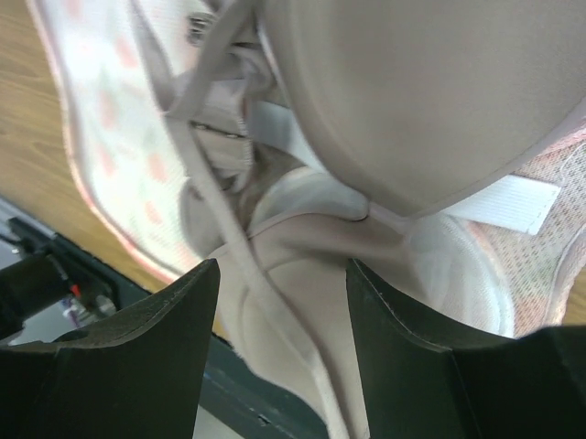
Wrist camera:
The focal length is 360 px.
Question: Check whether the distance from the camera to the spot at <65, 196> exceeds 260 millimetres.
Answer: yes

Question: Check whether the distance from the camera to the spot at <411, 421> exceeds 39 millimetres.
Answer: yes

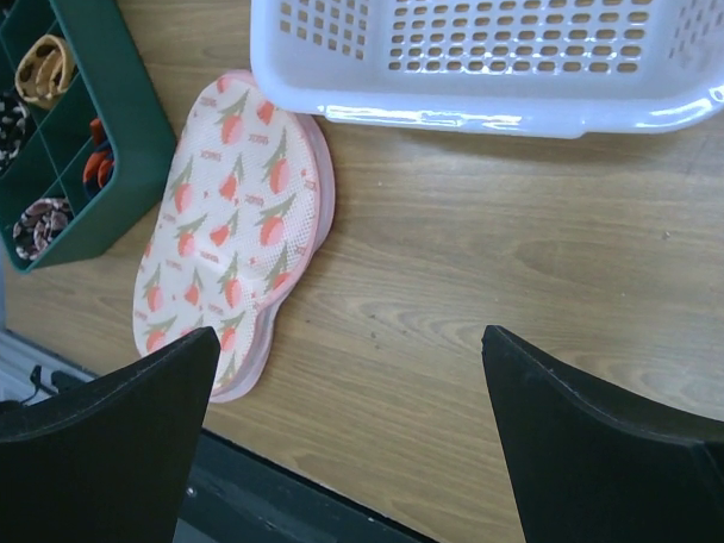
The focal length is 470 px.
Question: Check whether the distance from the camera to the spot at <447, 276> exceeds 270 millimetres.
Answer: yes

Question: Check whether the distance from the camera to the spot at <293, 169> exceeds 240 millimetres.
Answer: yes

